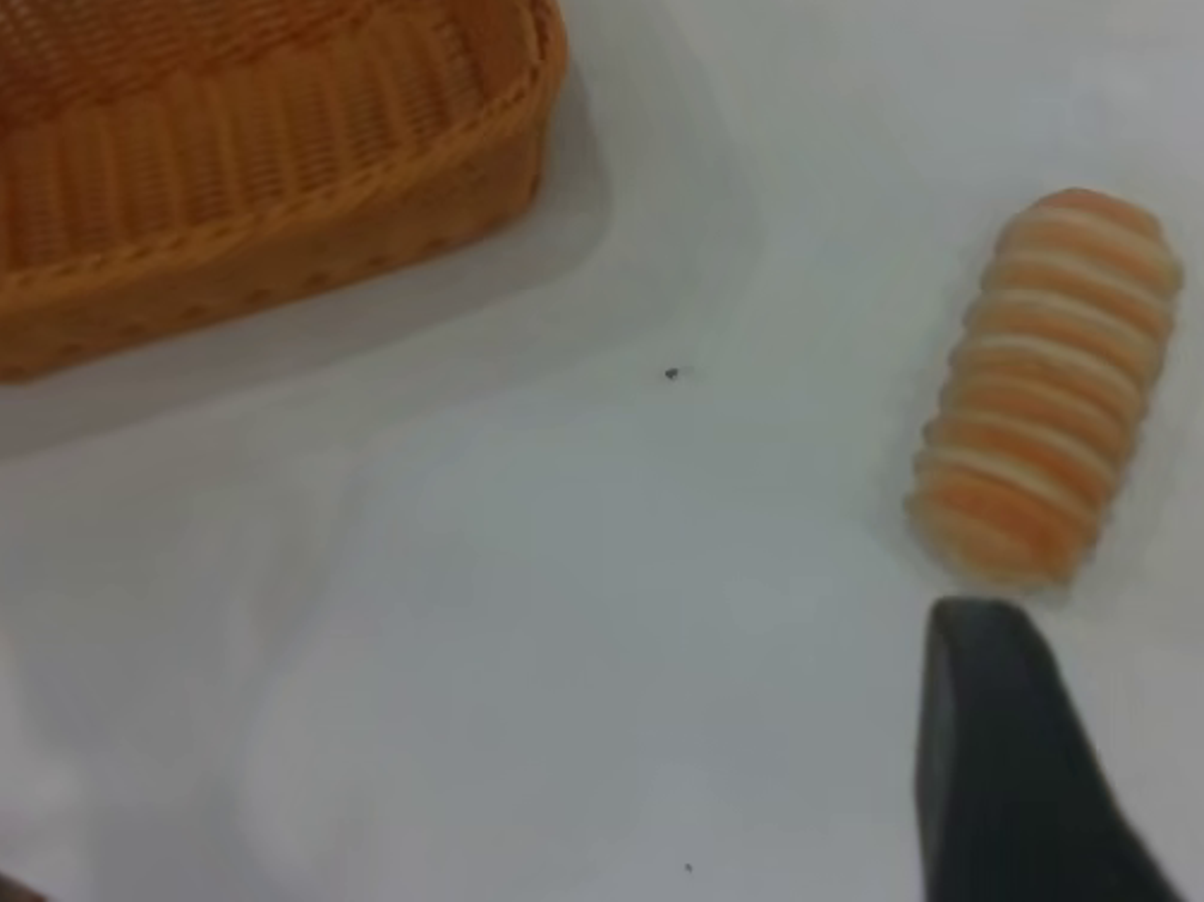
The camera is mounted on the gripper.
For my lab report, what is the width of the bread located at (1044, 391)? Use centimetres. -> About 6.4 cm across.
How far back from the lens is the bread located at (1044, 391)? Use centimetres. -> It's roughly 46.7 cm from the lens.
